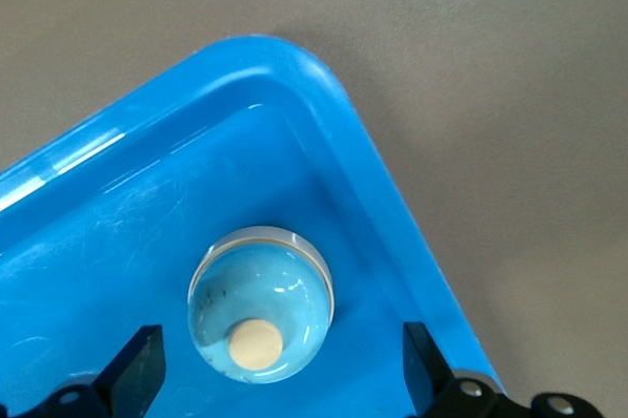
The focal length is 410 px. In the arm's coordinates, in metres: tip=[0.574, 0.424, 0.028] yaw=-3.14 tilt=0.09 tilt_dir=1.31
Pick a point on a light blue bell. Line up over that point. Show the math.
Light blue bell: pixel (262, 317)
Spot straight below the gripper: (282, 331)
Error right in the picture ≈ -0.007 m
Error up in the picture ≈ 0.013 m
Picture right, in the arm's axes = (cos(yaw), sin(yaw)) = (cos(-3.14), sin(-3.14)) = (-1.000, -0.002)
Picture up, in the arm's axes = (-sin(yaw), cos(yaw)) = (0.002, -1.000)
Move = error right · picture right + error up · picture up = -0.007 · (-1.000, -0.002) + 0.013 · (0.002, -1.000) = (0.007, -0.013) m
New position = tip + move = (0.574, 0.424) + (0.007, -0.013) = (0.581, 0.411) m
Distance to move = √(0.007² + (-0.013)²) = 0.015 m
Lined up before moving (within 0.02 m)? 0.015 < 0.02, so yes
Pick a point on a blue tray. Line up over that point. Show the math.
Blue tray: pixel (318, 99)
Spot straight below the gripper: (282, 331)
Error right in the picture ≈ 0.015 m
Error up in the picture ≈ 0.092 m
Picture right, in the arm's axes = (cos(yaw), sin(yaw)) = (cos(-3.14), sin(-3.14)) = (-1.000, -0.002)
Picture up, in the arm's axes = (-sin(yaw), cos(yaw)) = (0.002, -1.000)
Move = error right · picture right + error up · picture up = 0.015 · (-1.000, -0.002) + 0.092 · (0.002, -1.000) = (-0.015, -0.092) m
New position = tip + move = (0.574, 0.424) + (-0.015, -0.092) = (0.559, 0.332) m
Distance to move = √((-0.015)² + (-0.092)²) = 0.093 m
Lined up before moving (within 0.02 m)? 0.093 ≥ 0.02, so no
